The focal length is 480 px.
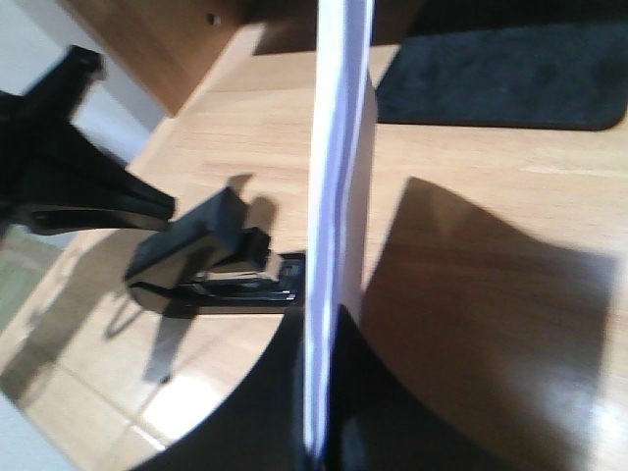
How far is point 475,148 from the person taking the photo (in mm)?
313

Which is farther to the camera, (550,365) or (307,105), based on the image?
(307,105)

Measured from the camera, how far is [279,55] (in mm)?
505

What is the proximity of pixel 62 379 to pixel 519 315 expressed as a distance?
34.8cm

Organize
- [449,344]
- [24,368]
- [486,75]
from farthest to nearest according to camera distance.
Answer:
[24,368] → [486,75] → [449,344]

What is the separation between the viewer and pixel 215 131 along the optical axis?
0.495m

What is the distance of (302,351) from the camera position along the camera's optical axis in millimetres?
90

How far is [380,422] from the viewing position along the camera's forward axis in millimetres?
70

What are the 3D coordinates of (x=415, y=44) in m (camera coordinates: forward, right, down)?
(0.370, 0.077, -0.132)

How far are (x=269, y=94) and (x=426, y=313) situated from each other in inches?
11.58

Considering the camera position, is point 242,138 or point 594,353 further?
point 242,138

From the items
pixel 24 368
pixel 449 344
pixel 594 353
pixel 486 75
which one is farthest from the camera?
pixel 24 368

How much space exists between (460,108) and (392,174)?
0.201 feet

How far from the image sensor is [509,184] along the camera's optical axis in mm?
285

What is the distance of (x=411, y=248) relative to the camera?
291mm

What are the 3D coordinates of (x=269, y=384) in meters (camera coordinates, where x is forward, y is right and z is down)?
(0.083, -0.008, 0.029)

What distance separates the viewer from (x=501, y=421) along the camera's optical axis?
219 mm

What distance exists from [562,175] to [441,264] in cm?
8.3

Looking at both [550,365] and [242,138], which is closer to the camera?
[550,365]

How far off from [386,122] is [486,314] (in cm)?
17.2

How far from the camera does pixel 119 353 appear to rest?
37.8cm

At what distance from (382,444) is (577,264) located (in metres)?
0.215

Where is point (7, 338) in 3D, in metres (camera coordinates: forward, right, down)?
(0.458, -0.290, 0.115)
